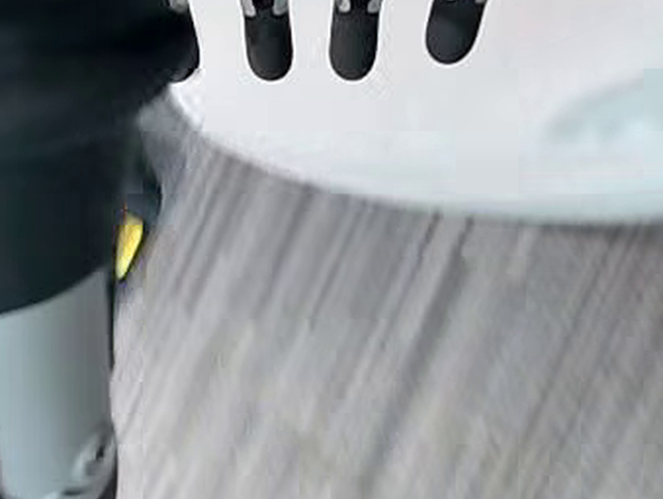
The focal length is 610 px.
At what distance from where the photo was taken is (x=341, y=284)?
94.6 centimetres

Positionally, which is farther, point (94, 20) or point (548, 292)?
point (548, 292)

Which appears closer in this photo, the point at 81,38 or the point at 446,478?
the point at 81,38

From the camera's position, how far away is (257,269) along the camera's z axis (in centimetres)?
106.0

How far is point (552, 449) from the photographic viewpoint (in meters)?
0.72

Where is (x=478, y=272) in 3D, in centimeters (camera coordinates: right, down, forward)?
(18.0, 2.6, 82.1)

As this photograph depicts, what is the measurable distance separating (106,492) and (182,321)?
3.591 ft

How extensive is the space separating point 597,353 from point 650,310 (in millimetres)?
68

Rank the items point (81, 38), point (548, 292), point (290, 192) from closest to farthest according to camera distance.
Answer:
point (81, 38)
point (548, 292)
point (290, 192)

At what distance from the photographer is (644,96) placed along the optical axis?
1.222ft

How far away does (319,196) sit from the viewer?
3.341ft

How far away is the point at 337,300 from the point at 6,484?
87.6cm

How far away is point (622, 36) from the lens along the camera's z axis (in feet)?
1.19

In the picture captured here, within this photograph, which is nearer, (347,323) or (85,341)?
(85,341)

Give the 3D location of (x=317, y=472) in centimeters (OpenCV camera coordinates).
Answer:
(-2.2, 30.2, 88.8)

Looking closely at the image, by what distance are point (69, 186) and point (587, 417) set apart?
0.74m

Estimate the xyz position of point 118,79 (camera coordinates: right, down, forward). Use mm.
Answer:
(-20, -16, 54)

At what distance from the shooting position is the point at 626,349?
707 mm

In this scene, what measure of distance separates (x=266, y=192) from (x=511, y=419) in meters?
0.55

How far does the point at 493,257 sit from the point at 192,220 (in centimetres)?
61.9

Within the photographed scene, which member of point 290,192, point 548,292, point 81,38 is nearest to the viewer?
point 81,38

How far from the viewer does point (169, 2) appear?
5.8cm

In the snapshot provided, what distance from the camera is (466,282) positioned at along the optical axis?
827mm
